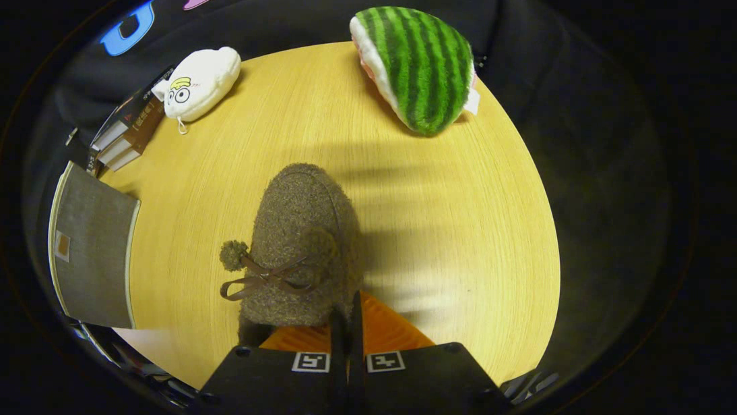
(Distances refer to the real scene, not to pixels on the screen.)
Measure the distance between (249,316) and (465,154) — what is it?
0.849 feet

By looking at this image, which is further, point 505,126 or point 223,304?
point 505,126

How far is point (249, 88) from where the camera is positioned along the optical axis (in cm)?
33.3

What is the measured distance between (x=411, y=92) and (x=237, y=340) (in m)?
0.342

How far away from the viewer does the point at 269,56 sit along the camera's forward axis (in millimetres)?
410

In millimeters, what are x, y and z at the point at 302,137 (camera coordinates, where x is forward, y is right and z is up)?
(254, -81, 101)

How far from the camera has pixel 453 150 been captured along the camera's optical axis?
230 mm

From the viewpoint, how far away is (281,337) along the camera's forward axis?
0.270ft

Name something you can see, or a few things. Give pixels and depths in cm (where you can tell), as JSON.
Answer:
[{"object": "wooden table", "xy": [465, 225], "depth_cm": 19.3}, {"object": "grey storage box", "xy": [91, 252]}, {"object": "watermelon-slice plush", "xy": [418, 66], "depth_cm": 17.5}, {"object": "brown fuzzy shoe", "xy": [304, 225], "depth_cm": 13.2}]

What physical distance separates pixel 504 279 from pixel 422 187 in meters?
0.131

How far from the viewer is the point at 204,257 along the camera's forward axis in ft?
0.640

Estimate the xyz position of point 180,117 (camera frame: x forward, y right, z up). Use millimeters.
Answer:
(263, -341, 193)

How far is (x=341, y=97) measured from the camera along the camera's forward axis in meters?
0.284

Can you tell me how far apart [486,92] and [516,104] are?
465 mm

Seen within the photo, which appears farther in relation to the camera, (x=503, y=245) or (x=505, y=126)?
(x=505, y=126)

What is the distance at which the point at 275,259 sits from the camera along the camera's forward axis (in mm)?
119

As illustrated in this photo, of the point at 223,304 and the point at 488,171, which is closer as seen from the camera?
the point at 223,304

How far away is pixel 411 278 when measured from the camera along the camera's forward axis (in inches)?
6.98
